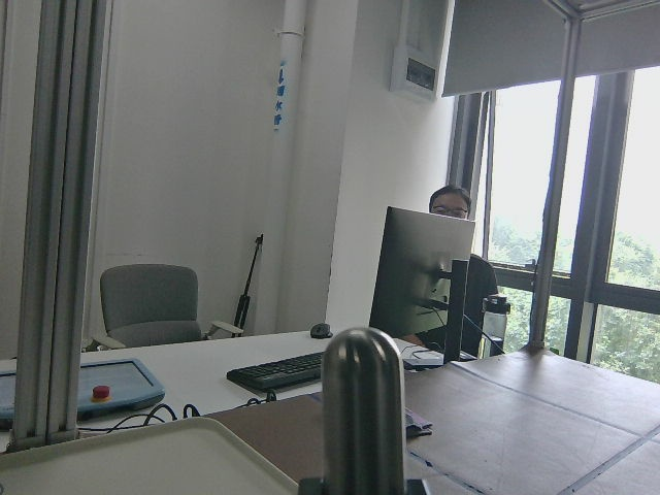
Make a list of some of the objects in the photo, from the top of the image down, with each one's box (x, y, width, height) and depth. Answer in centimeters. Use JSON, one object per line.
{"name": "black computer monitor", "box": [369, 207, 105, 130], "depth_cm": 121.7}
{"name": "gray office chair", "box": [94, 264, 148, 85], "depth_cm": 205.9}
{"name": "clear water bottle", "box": [480, 294, 30, 64], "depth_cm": 138.7}
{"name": "black computer mouse", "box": [310, 323, 22, 16], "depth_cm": 166.4}
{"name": "black keyboard", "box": [227, 352, 96, 39], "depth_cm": 119.7}
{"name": "beige plastic tray", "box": [0, 418, 297, 77], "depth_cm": 57.9}

